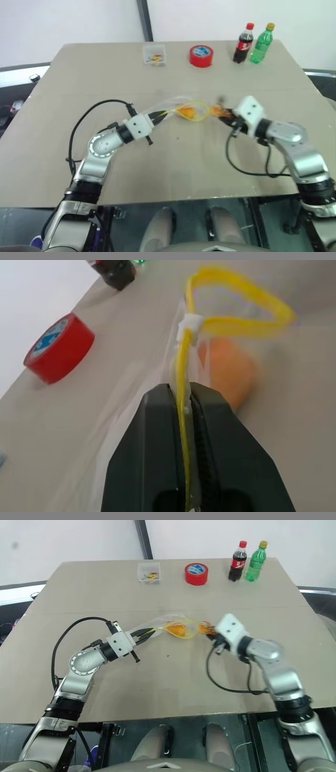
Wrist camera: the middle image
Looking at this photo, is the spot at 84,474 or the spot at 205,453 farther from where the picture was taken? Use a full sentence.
As for the spot at 84,474 and the spot at 205,453, the farther away is the spot at 84,474.
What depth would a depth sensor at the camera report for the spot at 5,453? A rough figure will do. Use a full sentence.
The spot at 5,453 lies at roughly 382 millimetres from the camera.
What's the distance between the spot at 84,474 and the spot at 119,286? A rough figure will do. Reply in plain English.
Straight-line distance, the spot at 84,474 to the spot at 119,286: 366 millimetres.
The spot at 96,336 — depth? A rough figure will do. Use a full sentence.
The camera is separated from the spot at 96,336 by 465 millimetres.
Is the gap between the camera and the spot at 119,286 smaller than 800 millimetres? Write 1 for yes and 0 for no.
1
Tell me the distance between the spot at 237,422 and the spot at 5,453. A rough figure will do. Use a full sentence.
The distance separating the spot at 237,422 and the spot at 5,453 is roughly 386 millimetres.
